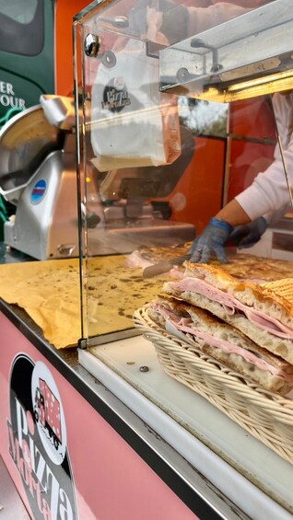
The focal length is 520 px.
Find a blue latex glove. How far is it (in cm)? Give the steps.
Position in the image: (211, 242)
Opposite edges: (196, 262), (226, 222)
Apparent size = sqrt((226 - 196)^2 + (262 - 222)^2) = 50 px
Real size ≈ 15.0 cm
Depth = focal length * real size / apparent size = 520 * 15.0 / 50 = 156.0 cm
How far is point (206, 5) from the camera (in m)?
0.961
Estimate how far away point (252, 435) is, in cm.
79.8
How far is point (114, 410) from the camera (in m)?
0.874
